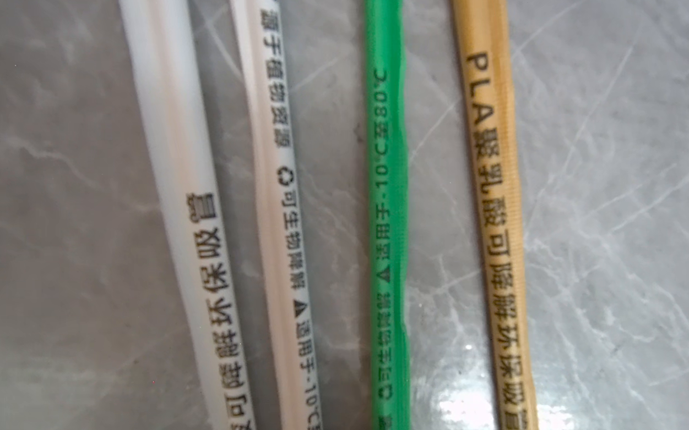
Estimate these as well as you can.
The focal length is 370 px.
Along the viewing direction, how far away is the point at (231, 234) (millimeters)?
94 mm, roughly.
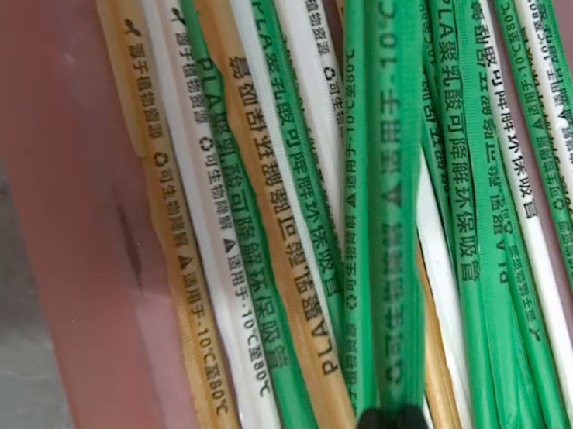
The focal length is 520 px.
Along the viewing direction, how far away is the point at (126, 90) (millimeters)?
164 mm, roughly.
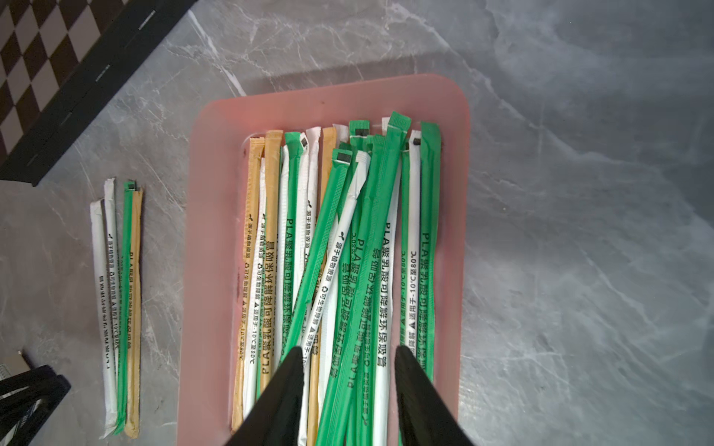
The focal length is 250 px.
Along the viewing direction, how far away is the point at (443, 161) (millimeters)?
166 mm, roughly.
